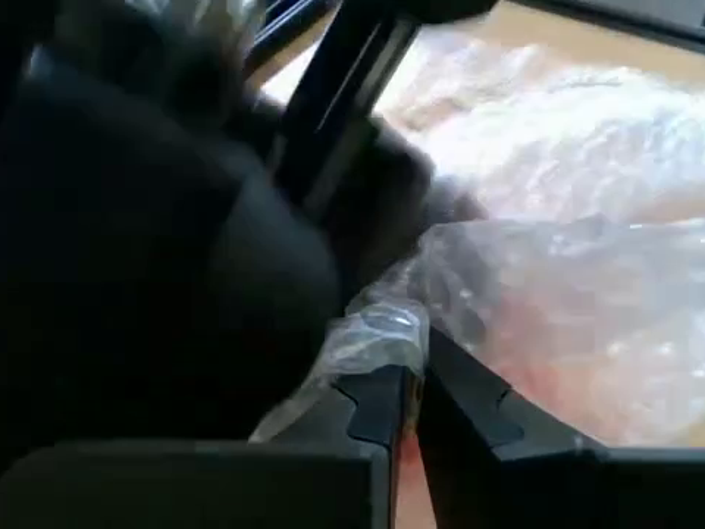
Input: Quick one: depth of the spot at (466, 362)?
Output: 8.4 cm
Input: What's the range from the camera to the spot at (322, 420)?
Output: 6.5 cm
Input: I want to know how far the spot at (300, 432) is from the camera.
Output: 6.2 cm
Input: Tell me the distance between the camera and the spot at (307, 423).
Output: 6.5 cm
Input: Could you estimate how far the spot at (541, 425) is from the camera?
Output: 6.2 cm
